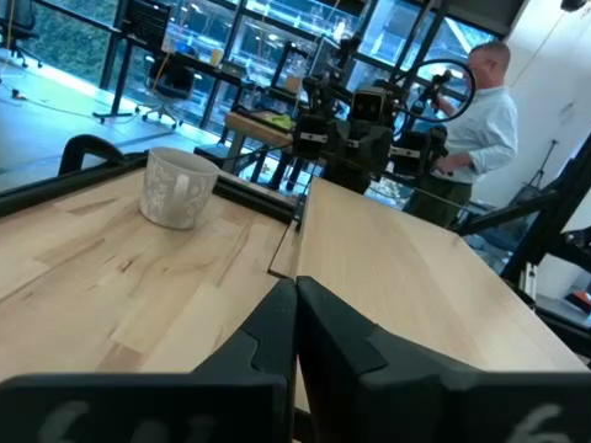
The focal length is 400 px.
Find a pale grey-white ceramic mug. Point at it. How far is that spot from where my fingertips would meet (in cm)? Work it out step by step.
Where the fingertips would meet: pixel (293, 295), depth ≈ 11.0 cm
Pale grey-white ceramic mug: pixel (182, 174), depth ≈ 52.0 cm
Forward = object depth - fingertip depth = 52.0 - 11.0 = 41.0 cm
Right of the fingertips ≈ -10.6 cm
Down from the fingertips ≈ -8.6 cm
Total distance = √(forward² + right² + down²) = √(41.0² + (-10.6)² + (-8.6)²) = 43.2 cm
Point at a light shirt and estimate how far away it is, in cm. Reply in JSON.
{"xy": [483, 131], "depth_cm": 208.7}
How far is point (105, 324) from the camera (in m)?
0.34
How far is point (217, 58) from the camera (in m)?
3.66
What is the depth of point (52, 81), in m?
4.13
